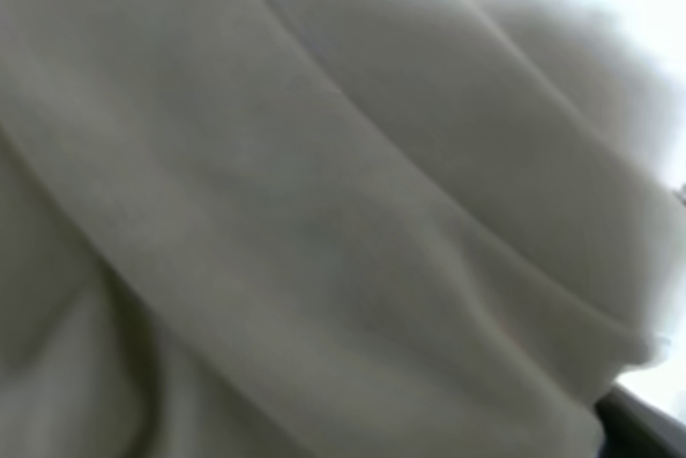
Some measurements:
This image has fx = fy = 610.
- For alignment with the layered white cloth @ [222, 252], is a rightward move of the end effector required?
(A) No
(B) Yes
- A
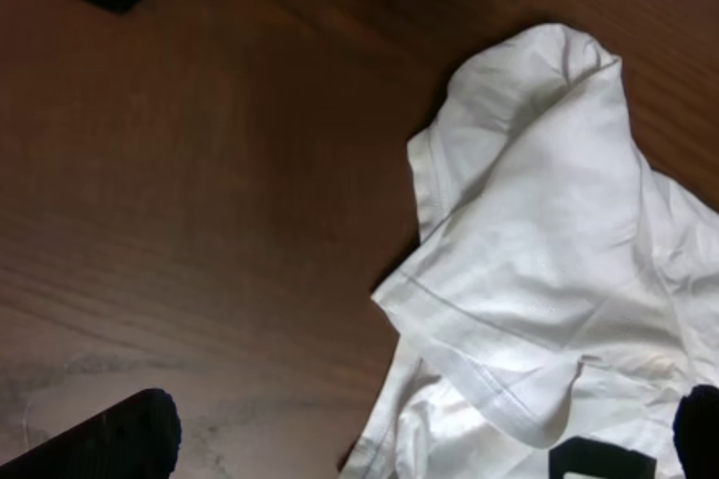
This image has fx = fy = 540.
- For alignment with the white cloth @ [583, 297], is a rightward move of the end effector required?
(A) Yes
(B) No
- A
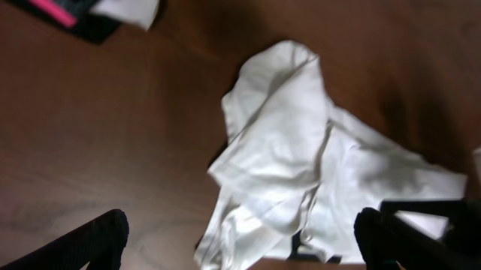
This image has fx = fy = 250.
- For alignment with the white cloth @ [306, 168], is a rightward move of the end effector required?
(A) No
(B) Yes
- B
